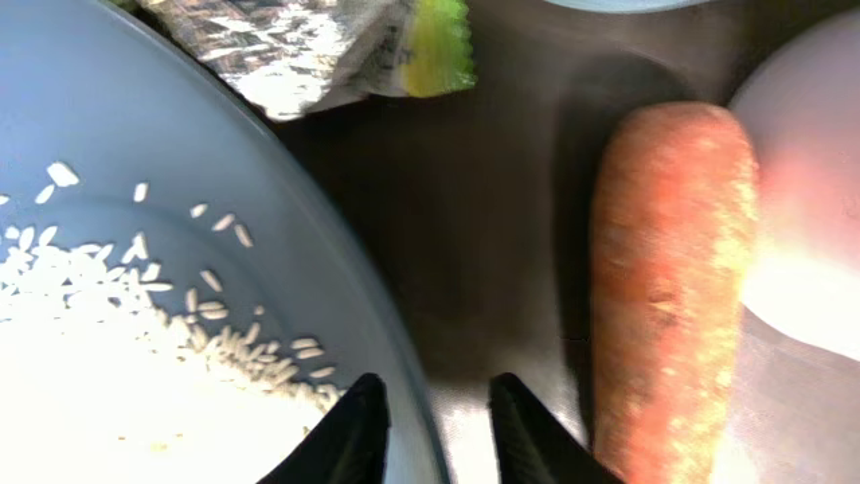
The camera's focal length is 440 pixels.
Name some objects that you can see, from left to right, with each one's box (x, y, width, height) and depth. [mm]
- gray plate: [0, 0, 447, 483], 102 mm
- white rice: [133, 183, 16, 20], 105 mm
- orange carrot: [591, 102, 166, 382], 75 mm

